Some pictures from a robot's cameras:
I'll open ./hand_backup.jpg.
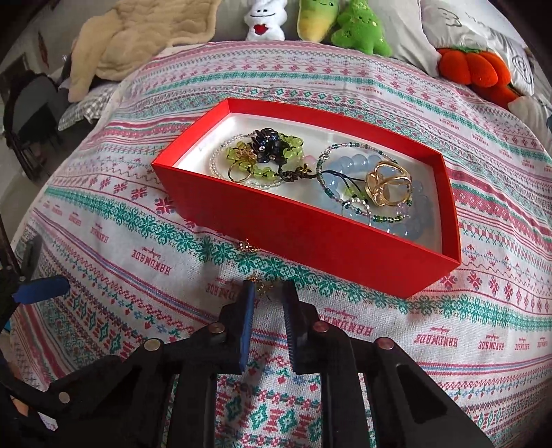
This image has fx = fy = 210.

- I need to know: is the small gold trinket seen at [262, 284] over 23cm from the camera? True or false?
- False
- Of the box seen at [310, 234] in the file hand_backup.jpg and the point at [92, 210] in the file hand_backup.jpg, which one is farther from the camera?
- The point at [92, 210] in the file hand_backup.jpg is the farther one.
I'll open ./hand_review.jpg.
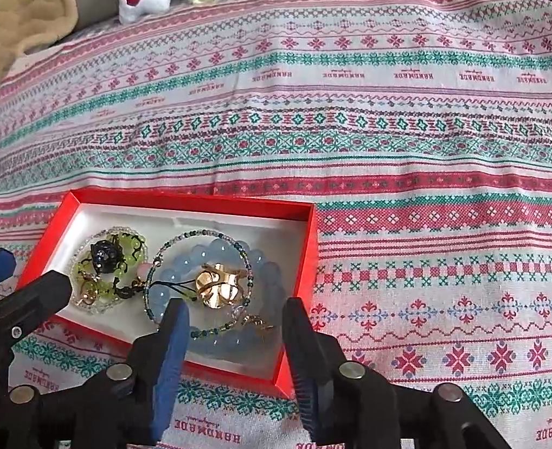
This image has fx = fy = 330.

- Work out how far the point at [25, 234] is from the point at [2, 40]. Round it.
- roughly 73cm
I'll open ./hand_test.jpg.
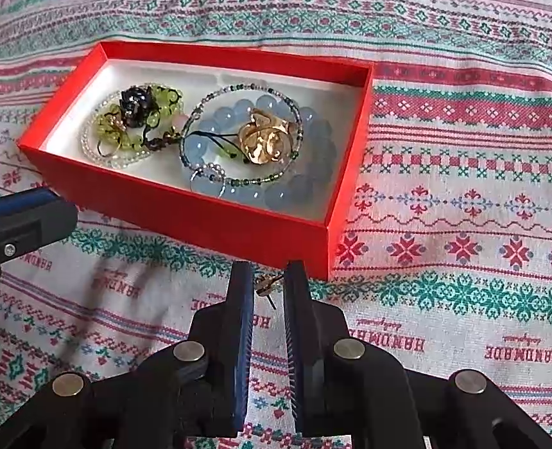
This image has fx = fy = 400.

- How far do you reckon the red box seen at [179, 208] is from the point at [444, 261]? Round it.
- Around 13cm, point to point.
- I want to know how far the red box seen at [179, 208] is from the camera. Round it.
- 17cm from the camera.
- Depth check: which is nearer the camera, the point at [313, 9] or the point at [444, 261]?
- The point at [444, 261] is closer.
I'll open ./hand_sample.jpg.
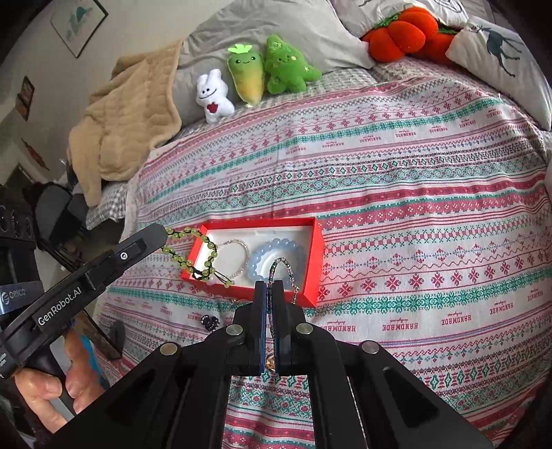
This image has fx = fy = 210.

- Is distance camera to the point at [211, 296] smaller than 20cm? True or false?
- False
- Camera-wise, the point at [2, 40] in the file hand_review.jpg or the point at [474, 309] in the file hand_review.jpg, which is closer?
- The point at [474, 309] in the file hand_review.jpg sits closer.
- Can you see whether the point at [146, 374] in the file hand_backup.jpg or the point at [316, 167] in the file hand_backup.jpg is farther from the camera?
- The point at [316, 167] in the file hand_backup.jpg sits farther back.
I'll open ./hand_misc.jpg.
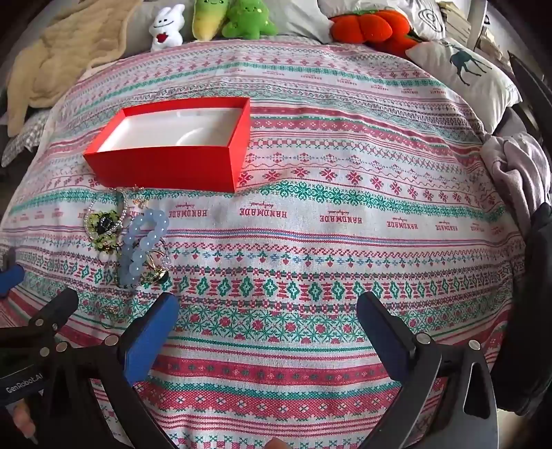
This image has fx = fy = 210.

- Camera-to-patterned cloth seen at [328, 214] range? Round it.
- That's 19cm.
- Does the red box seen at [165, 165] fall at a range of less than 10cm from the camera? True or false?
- False
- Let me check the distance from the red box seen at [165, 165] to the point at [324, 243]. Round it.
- I get 16cm.
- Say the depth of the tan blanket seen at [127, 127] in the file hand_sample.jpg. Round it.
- The depth is 76cm.
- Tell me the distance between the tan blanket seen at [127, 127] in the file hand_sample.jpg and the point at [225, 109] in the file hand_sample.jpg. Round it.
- I'd say 56cm.
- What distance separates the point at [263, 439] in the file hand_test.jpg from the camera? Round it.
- About 16cm.
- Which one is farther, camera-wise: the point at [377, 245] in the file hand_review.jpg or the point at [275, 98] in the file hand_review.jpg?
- Probably the point at [275, 98] in the file hand_review.jpg.
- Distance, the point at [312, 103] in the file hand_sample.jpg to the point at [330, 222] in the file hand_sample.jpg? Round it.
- I get 30cm.
